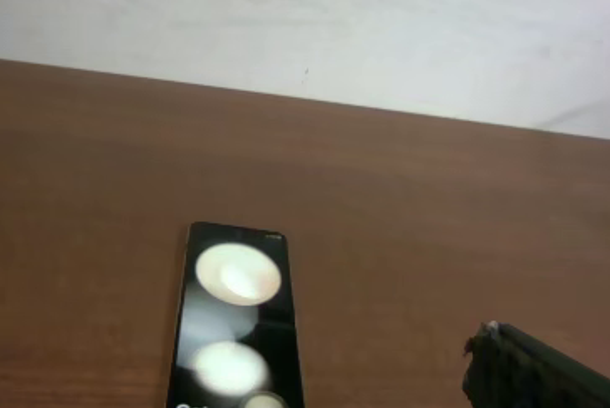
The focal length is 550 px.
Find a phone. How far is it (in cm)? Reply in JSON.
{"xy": [233, 407], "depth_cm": 27.5}
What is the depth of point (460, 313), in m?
0.364
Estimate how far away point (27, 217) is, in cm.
38.0
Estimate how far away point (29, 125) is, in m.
0.487
